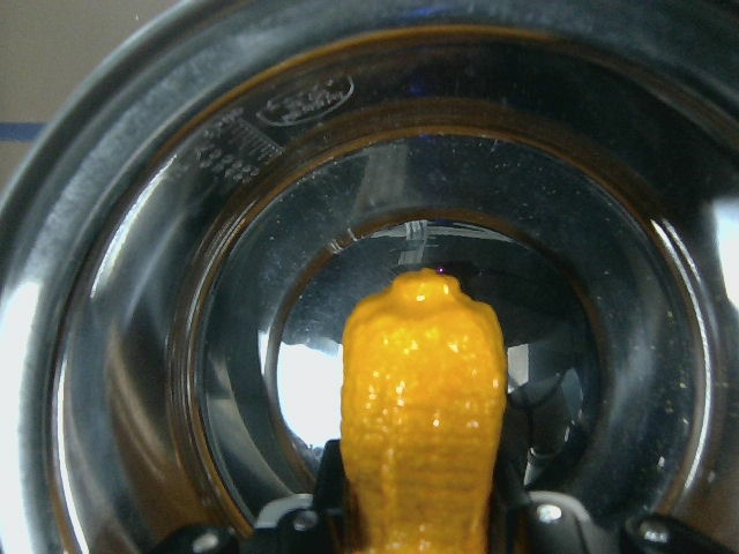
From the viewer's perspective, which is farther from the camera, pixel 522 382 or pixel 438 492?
pixel 522 382

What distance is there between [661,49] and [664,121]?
0.03 metres

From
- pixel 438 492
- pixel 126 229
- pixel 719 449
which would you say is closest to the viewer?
pixel 438 492

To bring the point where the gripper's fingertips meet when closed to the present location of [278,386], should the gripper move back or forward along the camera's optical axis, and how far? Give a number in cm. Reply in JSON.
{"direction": "forward", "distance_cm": 4.4}

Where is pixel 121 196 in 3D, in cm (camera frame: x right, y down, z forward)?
(-6.5, -2.0, 13.6)

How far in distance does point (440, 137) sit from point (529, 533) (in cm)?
12.3

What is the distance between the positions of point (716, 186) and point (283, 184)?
0.426ft

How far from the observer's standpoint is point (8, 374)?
0.13m

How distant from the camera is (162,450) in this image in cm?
16.6

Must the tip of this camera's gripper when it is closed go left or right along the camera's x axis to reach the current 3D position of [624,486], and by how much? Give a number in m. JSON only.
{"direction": "right", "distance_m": 0.073}

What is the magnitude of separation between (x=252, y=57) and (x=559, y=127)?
9.5 centimetres

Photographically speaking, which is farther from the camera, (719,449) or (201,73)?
(719,449)

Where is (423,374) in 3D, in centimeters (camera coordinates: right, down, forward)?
(1.1, 2.4, 12.4)

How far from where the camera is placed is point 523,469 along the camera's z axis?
205 millimetres

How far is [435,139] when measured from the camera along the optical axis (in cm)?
18.1

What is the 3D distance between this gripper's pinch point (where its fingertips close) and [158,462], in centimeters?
7.8

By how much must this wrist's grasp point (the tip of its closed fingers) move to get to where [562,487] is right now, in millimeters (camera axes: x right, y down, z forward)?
(56, 17, 33)

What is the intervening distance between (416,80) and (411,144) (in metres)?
0.03

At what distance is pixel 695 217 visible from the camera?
162 millimetres

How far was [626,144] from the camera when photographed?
0.521 feet

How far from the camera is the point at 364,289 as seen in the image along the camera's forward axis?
20.0 cm

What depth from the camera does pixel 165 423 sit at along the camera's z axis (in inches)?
6.63

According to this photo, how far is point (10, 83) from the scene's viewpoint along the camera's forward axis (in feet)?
0.84

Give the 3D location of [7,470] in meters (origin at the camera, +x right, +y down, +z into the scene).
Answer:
(-0.091, 0.049, 0.130)

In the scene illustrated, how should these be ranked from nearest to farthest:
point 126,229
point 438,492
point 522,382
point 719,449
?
1. point 438,492
2. point 126,229
3. point 719,449
4. point 522,382

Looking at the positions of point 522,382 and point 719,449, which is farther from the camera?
point 522,382

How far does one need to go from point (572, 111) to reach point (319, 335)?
4.57 inches
